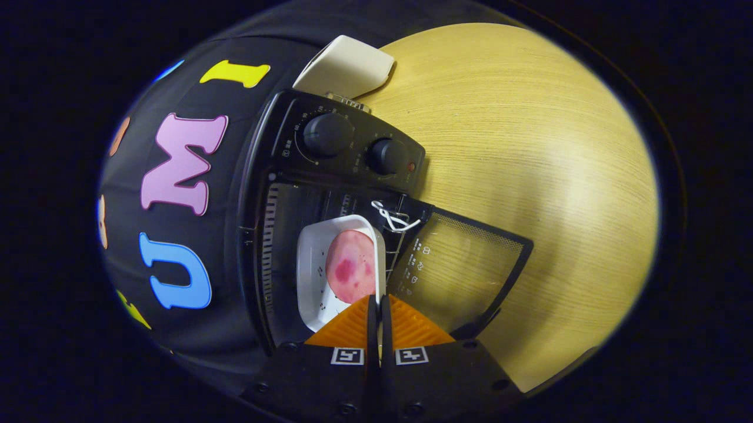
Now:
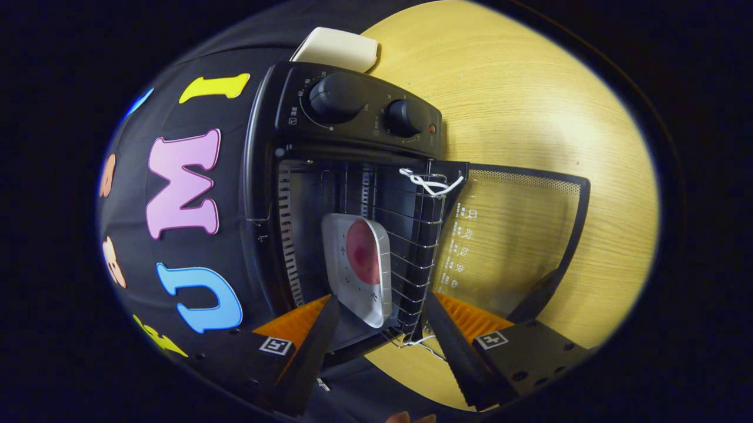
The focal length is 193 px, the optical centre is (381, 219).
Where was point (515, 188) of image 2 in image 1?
[470, 233]
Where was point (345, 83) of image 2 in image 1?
[334, 125]
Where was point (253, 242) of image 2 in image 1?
[240, 244]
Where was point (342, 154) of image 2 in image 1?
[322, 185]
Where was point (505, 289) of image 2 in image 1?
[447, 318]
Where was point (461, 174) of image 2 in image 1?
[424, 214]
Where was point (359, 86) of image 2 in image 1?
[347, 129]
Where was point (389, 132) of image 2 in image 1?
[368, 169]
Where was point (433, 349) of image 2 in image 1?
hidden
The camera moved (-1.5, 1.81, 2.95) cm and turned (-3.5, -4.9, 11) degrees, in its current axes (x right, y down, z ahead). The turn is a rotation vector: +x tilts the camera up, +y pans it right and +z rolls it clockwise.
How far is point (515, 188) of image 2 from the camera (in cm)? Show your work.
Same point in image 1: (470, 233)
Lens distortion: too large to triangulate
Depth by eye ≈ 15.4 cm
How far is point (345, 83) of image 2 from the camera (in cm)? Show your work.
Same point in image 1: (334, 125)
Lens distortion: too large to triangulate
Depth by eye ≈ 9.0 cm
